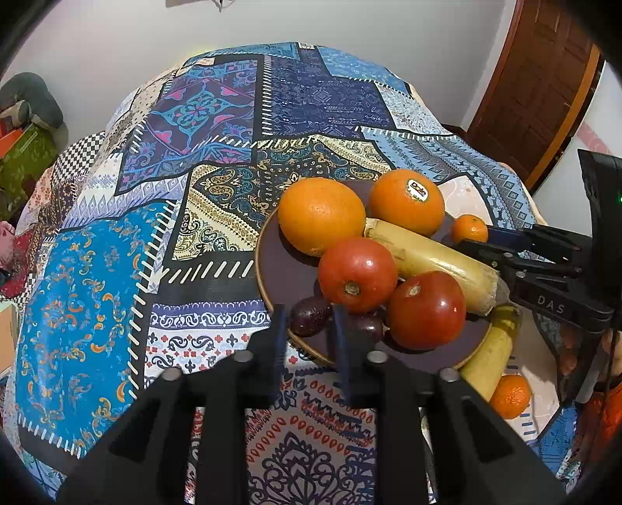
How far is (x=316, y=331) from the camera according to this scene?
127mm

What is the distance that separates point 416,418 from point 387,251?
98mm

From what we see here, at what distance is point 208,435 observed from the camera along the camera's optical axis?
0.140 ft

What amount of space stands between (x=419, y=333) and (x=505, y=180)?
0.861ft

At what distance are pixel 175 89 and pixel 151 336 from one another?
38.7cm

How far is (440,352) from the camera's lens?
0.416ft

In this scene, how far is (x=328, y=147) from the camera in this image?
0.898 feet

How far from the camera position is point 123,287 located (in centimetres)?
14.4

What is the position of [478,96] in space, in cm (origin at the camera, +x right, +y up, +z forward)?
(144.4, 133.7, 136.1)

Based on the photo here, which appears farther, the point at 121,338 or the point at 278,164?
the point at 278,164

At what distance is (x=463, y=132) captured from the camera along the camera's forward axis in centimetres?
170.4

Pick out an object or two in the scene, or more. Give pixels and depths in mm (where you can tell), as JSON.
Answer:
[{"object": "dark plum", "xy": [366, 325]}, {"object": "small mandarin", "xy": [509, 396]}, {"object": "dark round plate", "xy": [272, 280], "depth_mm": 149}, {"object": "wooden door", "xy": [533, 82]}]

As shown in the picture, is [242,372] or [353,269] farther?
[353,269]

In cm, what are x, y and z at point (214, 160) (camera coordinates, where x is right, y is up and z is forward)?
(-10.8, 10.0, 23.6)

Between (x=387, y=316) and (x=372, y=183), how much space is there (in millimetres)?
147

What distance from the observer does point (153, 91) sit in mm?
314

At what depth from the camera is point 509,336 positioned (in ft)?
0.387

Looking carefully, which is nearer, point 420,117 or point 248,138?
point 248,138
